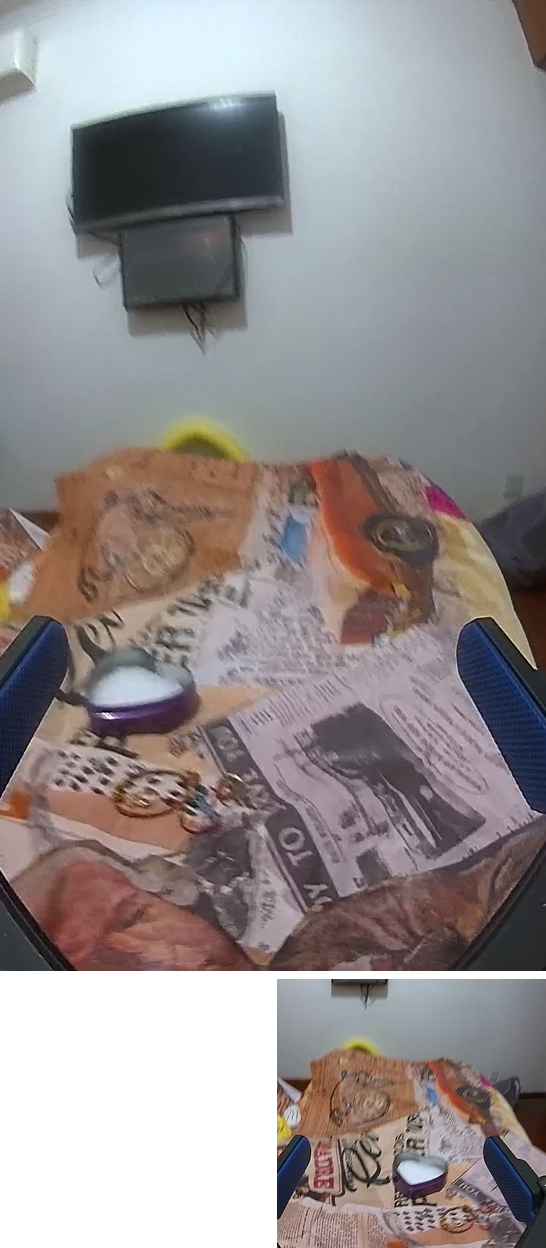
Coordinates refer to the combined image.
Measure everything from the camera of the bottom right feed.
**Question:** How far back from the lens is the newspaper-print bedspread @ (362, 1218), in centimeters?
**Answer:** 27.5 centimeters

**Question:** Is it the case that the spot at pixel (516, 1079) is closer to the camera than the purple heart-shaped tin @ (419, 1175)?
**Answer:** No

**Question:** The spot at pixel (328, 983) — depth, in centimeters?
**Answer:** 116.2 centimeters

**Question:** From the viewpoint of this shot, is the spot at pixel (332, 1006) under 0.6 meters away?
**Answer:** No

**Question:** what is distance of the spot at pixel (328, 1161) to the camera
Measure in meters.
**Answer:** 0.382 meters

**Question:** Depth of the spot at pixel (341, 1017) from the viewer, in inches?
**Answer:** 52.0 inches

